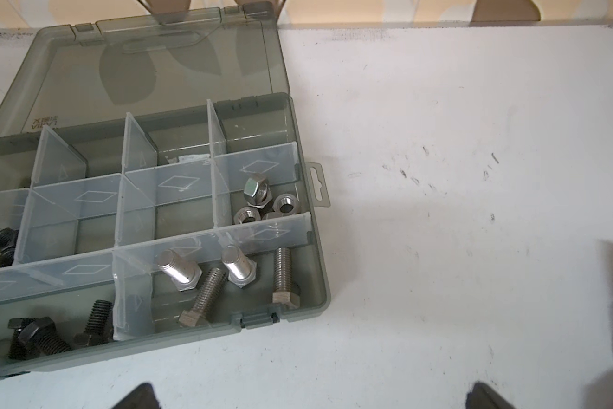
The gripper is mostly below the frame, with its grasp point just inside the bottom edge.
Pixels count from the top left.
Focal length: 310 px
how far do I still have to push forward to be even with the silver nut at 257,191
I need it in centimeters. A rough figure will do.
~20 cm
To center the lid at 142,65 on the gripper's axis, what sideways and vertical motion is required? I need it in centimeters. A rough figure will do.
21 cm to the left; 8 cm up
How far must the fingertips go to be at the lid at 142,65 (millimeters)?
~443 mm
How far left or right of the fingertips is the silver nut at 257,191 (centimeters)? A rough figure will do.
5 cm to the left
